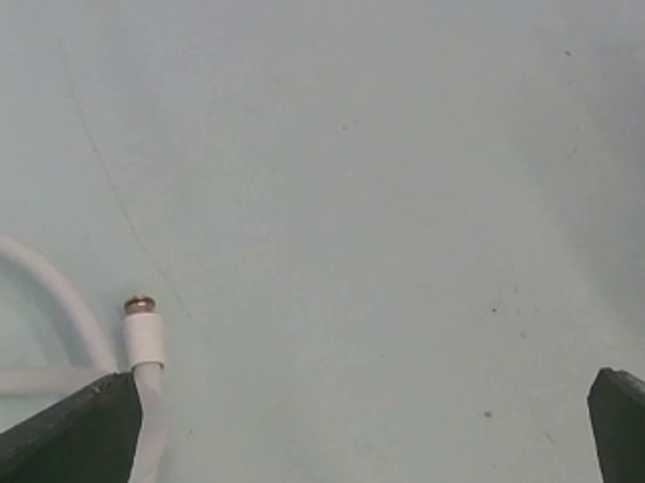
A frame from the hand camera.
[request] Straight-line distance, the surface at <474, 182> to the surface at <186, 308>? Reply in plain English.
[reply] Going straight from the surface at <474, 182> to the surface at <186, 308> covers 8.1 inches.
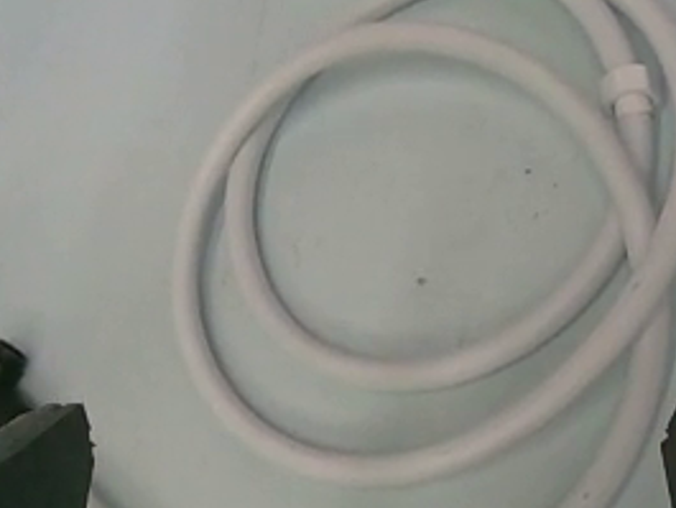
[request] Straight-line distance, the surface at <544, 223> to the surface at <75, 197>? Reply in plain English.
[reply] Going straight from the surface at <544, 223> to the surface at <75, 197> covers 10.5 inches.
